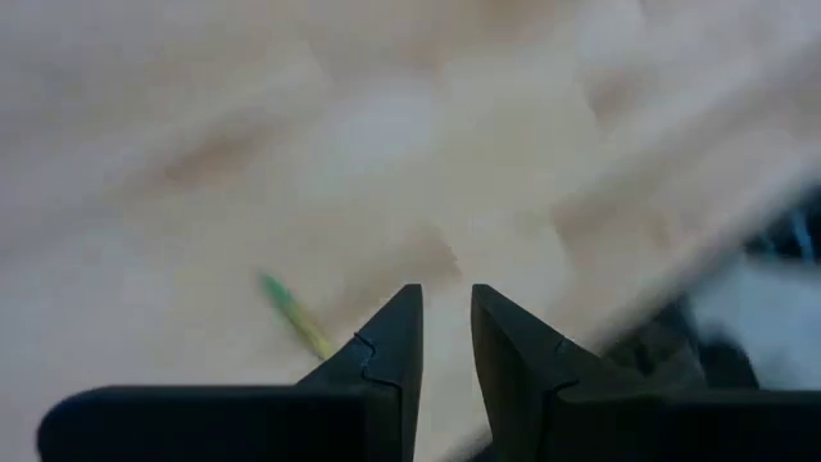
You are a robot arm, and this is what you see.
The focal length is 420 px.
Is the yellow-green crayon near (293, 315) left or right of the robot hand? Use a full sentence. The side of the gripper that the yellow-green crayon near (293, 315) is on is the left.
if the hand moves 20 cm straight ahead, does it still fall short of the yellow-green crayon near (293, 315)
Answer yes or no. no
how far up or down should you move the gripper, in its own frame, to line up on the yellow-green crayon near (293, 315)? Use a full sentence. The up/down offset of the yellow-green crayon near (293, 315) from the tool axis, in the gripper frame, is 5.2 cm down.
